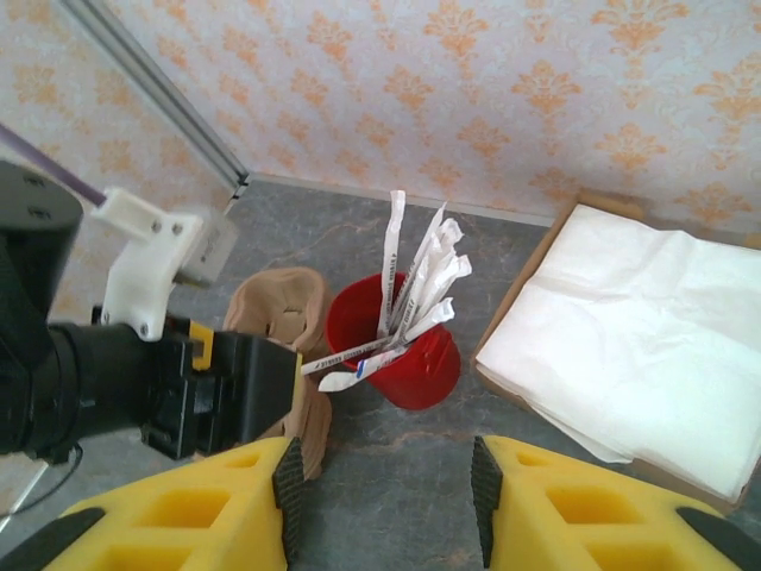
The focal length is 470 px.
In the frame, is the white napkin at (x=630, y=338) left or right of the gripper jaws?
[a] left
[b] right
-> [b]
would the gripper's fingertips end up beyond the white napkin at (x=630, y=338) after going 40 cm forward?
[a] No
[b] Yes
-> [b]
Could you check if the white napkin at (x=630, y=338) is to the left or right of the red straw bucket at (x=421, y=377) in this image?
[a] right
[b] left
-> [a]
